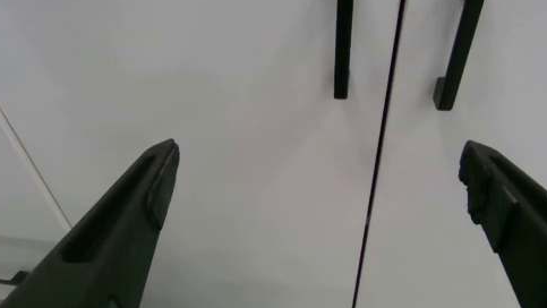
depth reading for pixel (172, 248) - 20 inches.
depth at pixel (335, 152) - 14 inches.
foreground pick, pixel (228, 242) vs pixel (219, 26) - Pixel (219, 26).
